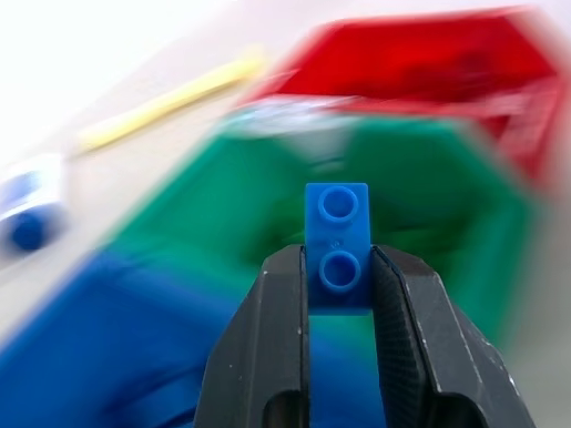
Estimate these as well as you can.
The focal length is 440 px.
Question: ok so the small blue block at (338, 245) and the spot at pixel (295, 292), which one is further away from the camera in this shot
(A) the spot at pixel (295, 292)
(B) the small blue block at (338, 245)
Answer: (B) the small blue block at (338, 245)

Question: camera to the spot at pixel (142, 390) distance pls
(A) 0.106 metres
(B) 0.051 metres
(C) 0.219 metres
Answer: (C) 0.219 metres

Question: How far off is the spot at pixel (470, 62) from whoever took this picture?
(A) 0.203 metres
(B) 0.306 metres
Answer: (B) 0.306 metres

